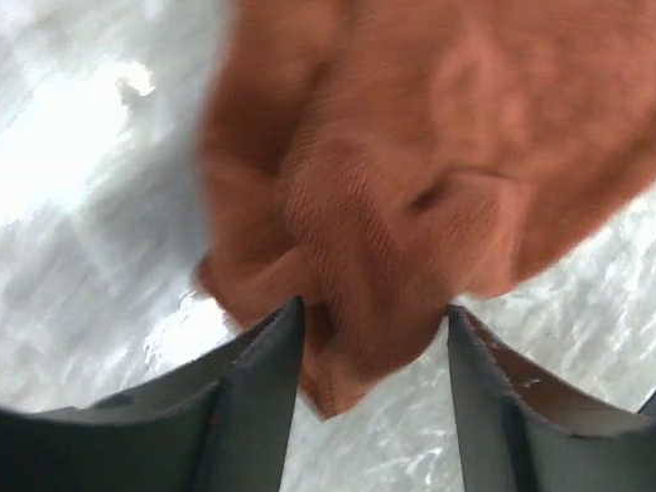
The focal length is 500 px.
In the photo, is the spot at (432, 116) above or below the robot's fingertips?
above

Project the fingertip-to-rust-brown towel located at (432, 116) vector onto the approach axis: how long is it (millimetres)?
87 millimetres

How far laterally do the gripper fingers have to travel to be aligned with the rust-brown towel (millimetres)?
19 millimetres to the right

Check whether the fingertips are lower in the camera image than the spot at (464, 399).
no

